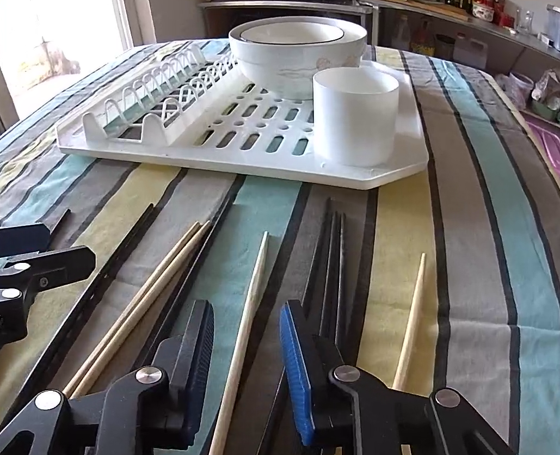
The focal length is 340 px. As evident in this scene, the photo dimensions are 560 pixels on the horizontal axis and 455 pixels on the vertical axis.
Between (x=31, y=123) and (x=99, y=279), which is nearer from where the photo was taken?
(x=99, y=279)

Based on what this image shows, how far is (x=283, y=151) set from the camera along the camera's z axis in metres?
0.275

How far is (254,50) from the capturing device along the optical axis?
29.3cm

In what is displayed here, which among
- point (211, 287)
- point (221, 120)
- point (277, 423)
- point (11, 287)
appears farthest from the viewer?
point (221, 120)

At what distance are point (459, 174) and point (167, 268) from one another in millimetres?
252

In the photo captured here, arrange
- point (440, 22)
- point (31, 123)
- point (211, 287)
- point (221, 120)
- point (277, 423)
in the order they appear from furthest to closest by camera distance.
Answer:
point (440, 22) > point (31, 123) > point (221, 120) > point (211, 287) > point (277, 423)

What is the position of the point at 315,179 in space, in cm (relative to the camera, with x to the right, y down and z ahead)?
(2.6, -3.4, 23.7)

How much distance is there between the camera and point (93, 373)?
146 millimetres

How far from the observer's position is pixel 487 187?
25.7 cm

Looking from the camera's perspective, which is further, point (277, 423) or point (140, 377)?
point (277, 423)

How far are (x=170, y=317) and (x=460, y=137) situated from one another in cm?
32.4

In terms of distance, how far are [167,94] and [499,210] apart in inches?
15.28

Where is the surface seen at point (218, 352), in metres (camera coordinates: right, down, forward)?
(-0.031, 0.065, 0.163)

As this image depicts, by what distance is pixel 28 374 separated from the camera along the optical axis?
0.141m

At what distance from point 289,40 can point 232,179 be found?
0.745 ft

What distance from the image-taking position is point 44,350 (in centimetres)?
15.4

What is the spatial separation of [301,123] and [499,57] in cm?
147.6

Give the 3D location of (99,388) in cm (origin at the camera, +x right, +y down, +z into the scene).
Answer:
(-9.3, 8.6, 14.3)

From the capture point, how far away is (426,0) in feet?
3.234

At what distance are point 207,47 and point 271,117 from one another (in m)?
0.337

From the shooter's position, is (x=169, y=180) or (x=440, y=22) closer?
(x=169, y=180)

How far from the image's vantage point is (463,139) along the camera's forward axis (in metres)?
0.313

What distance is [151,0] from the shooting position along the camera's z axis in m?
0.984
